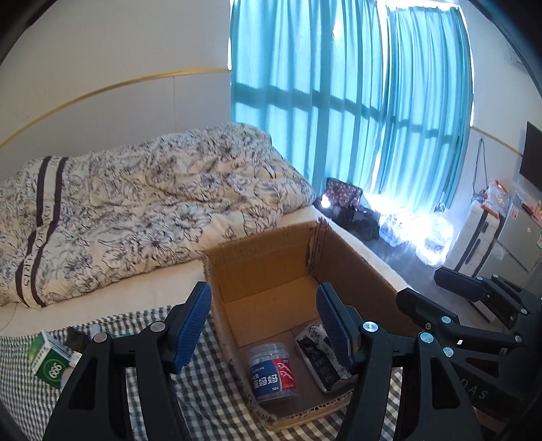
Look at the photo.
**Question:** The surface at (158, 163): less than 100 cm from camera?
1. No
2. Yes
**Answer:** 2.

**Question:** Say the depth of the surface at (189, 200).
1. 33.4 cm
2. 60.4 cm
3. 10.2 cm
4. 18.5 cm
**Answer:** 2.

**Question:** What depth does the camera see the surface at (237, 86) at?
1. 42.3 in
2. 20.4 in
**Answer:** 1.

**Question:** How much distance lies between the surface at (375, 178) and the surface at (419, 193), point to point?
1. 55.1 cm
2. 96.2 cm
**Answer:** 1.

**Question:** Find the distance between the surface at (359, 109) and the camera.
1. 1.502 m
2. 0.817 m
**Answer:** 1.

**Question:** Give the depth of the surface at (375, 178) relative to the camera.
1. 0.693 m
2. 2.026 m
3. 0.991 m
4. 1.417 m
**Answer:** 2.

